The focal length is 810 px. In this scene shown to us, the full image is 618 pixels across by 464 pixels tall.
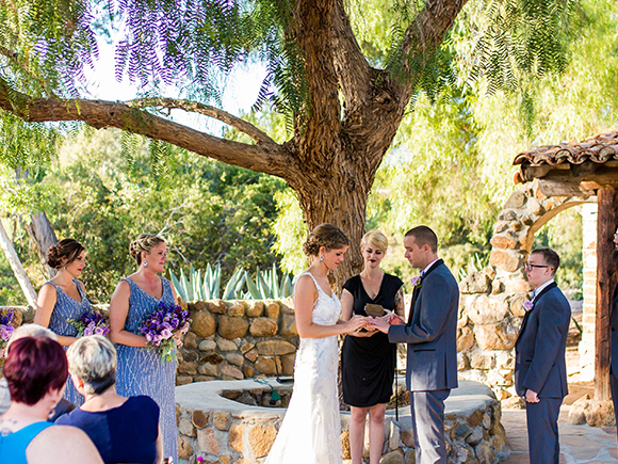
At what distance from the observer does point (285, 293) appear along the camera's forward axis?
11278 millimetres

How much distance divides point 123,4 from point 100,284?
16399mm

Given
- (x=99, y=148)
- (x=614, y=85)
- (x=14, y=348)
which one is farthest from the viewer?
(x=99, y=148)

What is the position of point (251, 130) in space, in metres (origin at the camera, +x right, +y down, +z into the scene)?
(-0.44, -0.79, 6.29)

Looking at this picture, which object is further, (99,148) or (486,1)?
(99,148)

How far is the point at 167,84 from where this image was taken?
14.0 feet

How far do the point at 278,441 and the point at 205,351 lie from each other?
4.62 m

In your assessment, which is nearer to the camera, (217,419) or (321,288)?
(321,288)

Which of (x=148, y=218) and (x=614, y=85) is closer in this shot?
(x=614, y=85)

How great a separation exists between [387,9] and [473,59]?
1.52m

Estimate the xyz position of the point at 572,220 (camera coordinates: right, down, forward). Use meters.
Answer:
(6.40, -0.29, 19.46)

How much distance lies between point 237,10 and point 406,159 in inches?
459

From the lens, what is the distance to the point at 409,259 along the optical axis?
17.0ft

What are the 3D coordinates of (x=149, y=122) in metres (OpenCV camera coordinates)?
(-1.05, -0.72, 5.34)

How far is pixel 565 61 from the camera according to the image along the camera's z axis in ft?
15.0

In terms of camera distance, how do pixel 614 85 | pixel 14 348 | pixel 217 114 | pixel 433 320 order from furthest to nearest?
pixel 614 85 → pixel 217 114 → pixel 433 320 → pixel 14 348

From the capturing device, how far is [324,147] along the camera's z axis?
640cm

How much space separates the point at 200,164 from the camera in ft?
72.9

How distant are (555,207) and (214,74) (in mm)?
7783

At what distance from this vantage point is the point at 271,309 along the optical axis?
9900mm

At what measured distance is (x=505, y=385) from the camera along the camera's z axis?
10.9m

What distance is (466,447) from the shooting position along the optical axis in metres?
6.30

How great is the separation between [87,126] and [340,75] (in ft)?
6.70
